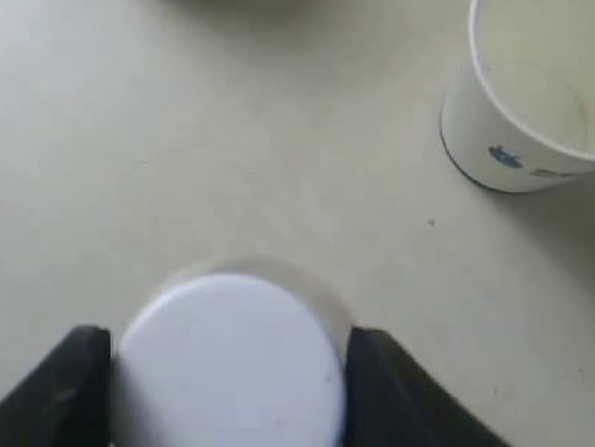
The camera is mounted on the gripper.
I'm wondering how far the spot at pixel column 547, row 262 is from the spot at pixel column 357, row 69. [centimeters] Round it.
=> approximately 10 centimeters
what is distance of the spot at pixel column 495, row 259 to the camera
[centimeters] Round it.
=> approximately 28 centimeters
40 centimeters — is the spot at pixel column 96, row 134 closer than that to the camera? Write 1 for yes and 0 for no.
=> 1
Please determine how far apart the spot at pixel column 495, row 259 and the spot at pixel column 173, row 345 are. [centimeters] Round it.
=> approximately 19 centimeters
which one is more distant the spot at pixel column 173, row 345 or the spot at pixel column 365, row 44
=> the spot at pixel column 365, row 44
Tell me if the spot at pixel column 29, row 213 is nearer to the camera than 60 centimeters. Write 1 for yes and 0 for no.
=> 1
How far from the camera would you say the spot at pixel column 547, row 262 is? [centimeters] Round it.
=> approximately 28 centimeters
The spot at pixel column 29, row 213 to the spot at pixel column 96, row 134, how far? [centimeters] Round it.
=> approximately 4 centimeters
